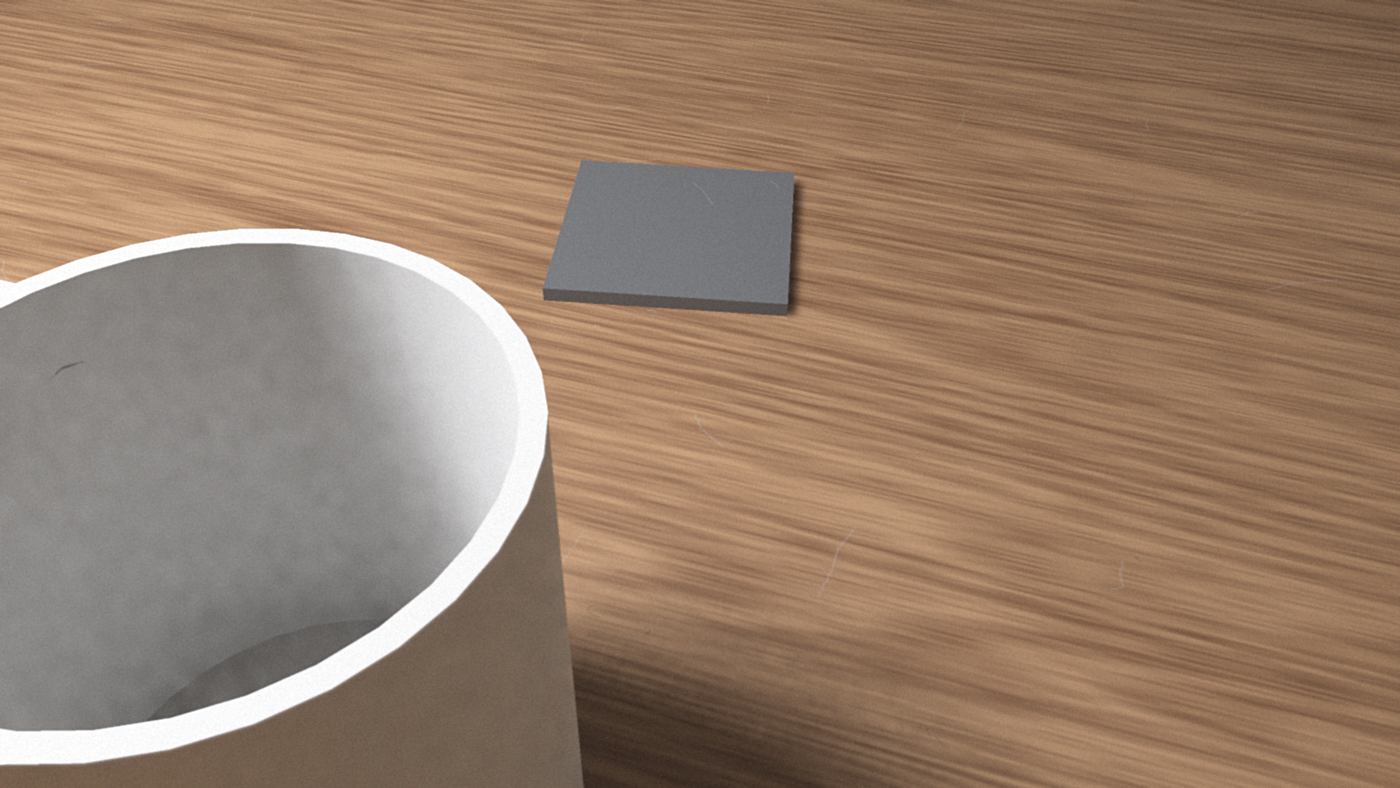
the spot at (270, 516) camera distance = 7.4 in
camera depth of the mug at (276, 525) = 7.5 in
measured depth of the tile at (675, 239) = 11.7 in
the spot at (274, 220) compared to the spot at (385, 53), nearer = The spot at (274, 220)
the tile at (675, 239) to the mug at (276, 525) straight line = 5.4 in
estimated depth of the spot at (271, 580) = 7.7 in
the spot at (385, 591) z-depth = 8.0 in
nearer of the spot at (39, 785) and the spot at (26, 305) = The spot at (39, 785)
